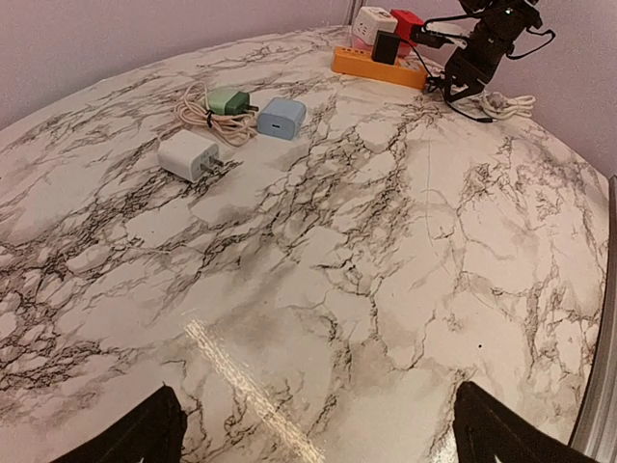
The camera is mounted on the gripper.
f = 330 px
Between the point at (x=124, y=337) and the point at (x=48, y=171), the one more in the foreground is the point at (x=124, y=337).
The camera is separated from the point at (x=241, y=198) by 275 millimeters.
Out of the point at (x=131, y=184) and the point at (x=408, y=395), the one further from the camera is the point at (x=131, y=184).
